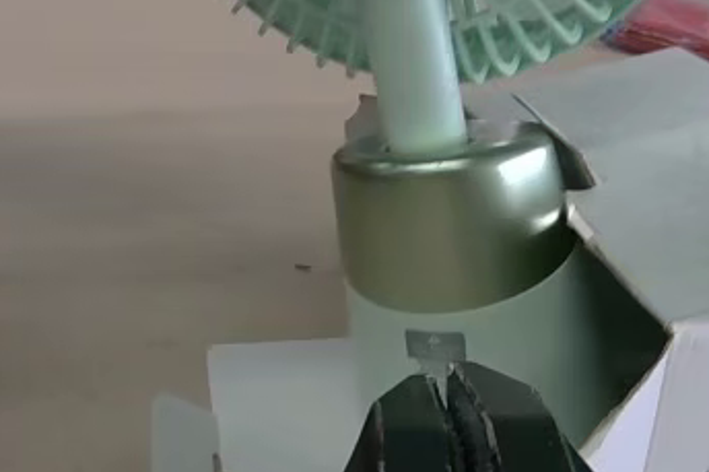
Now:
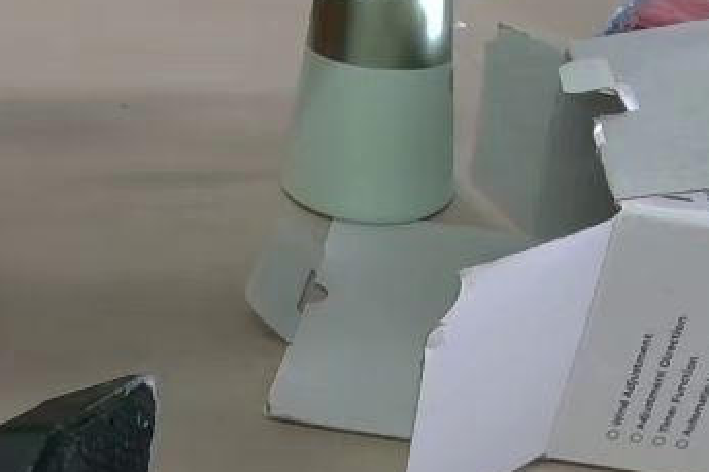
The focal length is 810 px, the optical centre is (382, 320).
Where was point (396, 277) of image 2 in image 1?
hidden
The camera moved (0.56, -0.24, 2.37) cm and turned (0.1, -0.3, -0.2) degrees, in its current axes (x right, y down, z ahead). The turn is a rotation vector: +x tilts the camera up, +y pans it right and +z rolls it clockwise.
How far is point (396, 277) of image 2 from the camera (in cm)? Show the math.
In image 1: hidden, so can't triangulate
Depth: about 31.9 cm
